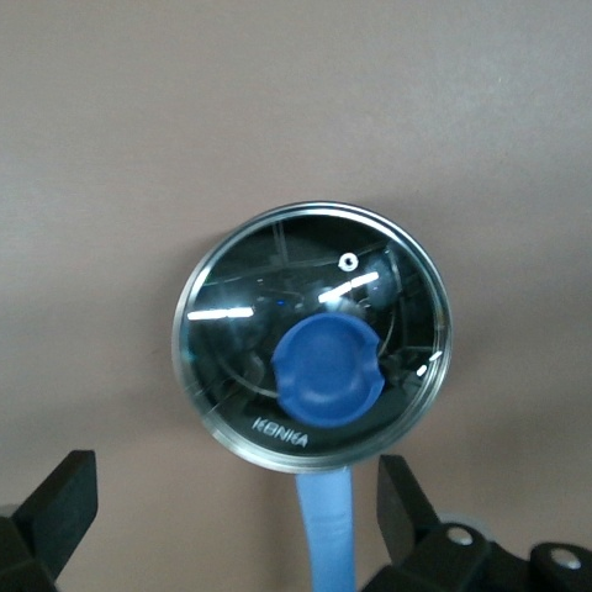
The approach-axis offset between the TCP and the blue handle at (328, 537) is 143 mm.
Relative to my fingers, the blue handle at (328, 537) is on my right.
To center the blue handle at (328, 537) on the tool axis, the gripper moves 51 mm to the right and 108 mm down.
